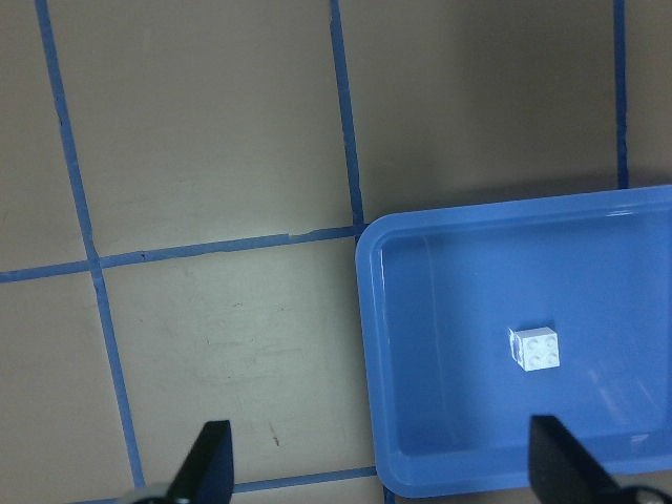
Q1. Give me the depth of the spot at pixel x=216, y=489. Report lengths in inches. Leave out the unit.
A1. 5.0

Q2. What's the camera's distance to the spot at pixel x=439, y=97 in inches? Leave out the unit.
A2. 16.6

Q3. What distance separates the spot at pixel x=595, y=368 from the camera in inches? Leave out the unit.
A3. 18.3

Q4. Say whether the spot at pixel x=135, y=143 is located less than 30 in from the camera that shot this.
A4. Yep

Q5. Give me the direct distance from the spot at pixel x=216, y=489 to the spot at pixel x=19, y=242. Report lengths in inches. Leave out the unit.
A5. 15.9

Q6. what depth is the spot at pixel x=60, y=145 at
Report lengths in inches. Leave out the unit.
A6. 16.6

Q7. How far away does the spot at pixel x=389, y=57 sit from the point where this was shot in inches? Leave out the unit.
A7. 16.4

